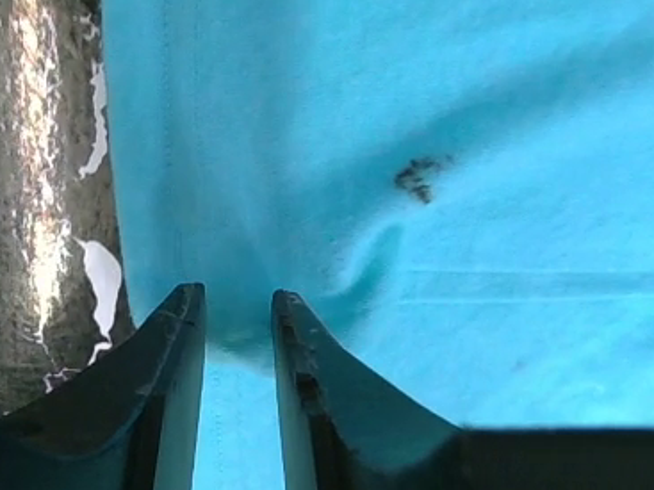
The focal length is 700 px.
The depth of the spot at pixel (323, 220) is 158 mm.
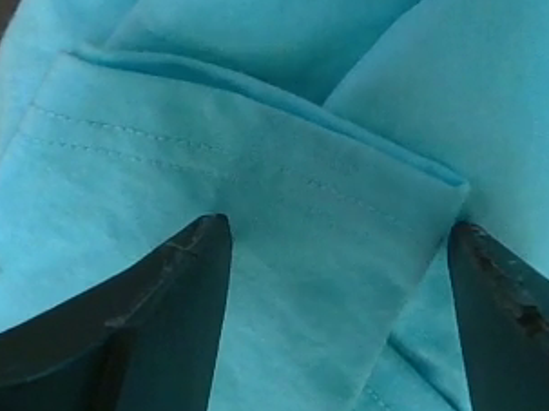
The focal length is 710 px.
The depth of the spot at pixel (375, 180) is 137 mm.
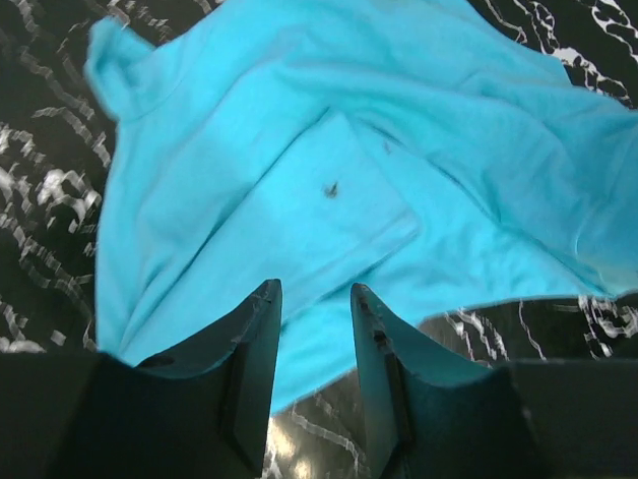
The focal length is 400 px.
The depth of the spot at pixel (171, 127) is 304 mm.
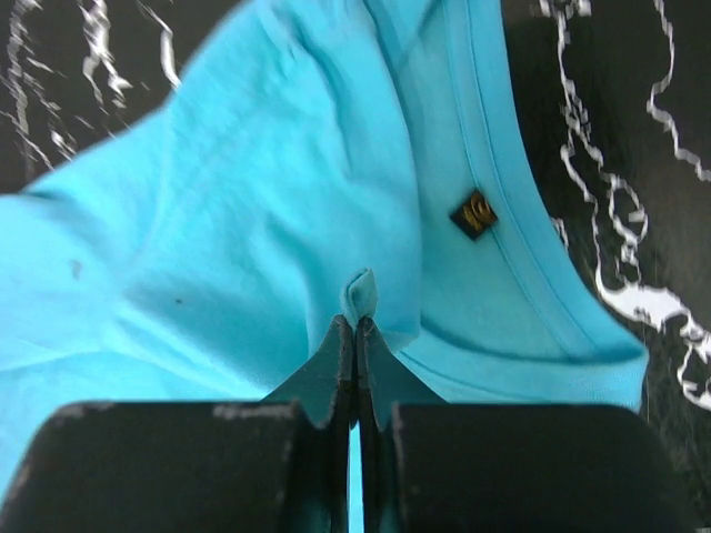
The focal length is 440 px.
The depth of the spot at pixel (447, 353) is 193 mm.
